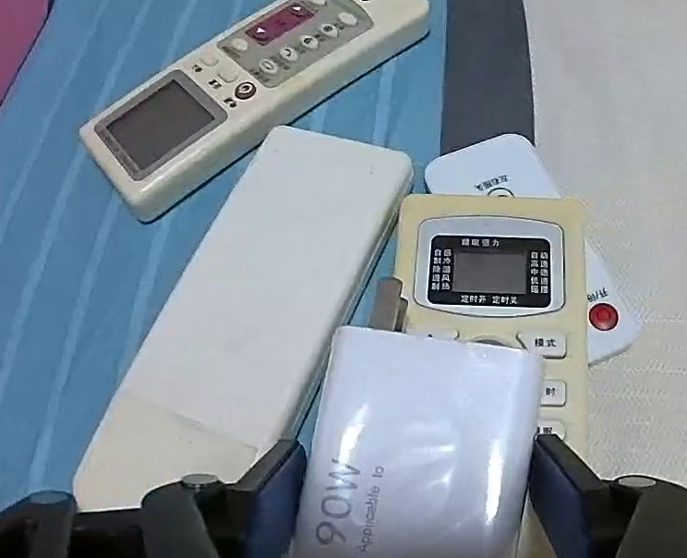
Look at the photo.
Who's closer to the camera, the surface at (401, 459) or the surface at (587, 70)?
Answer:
The surface at (401, 459) sits closer.
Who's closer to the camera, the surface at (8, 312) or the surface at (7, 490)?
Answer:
The surface at (7, 490) sits closer.
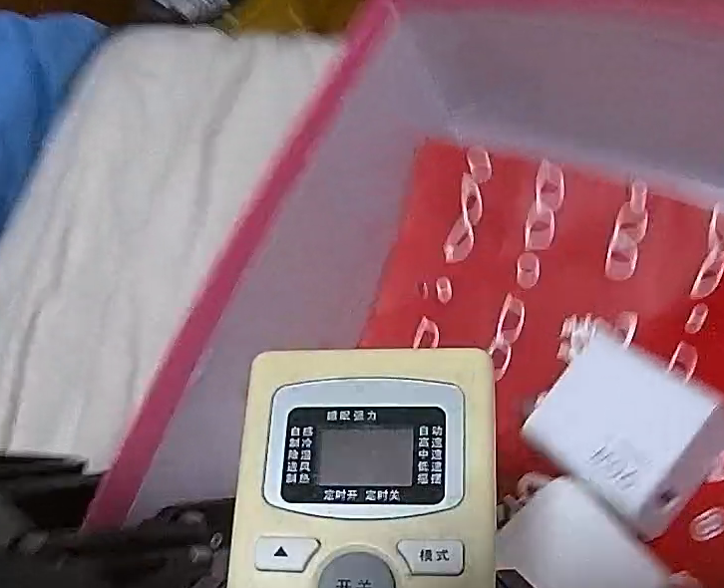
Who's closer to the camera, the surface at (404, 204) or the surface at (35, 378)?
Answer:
The surface at (404, 204) sits closer.
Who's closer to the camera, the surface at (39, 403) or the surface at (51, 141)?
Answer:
The surface at (39, 403) sits closer.
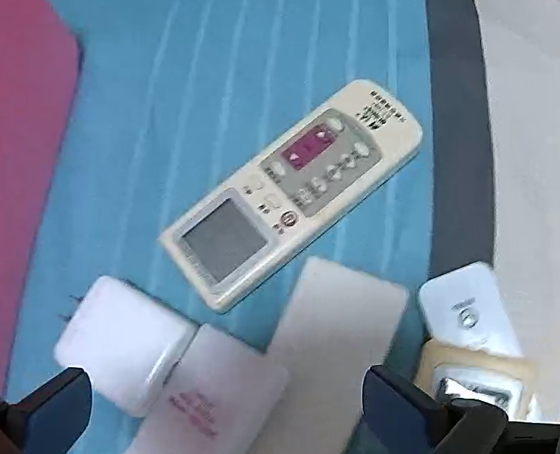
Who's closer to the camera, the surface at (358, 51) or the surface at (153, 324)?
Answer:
The surface at (153, 324) sits closer.
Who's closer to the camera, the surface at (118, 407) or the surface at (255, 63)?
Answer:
The surface at (118, 407) sits closer.
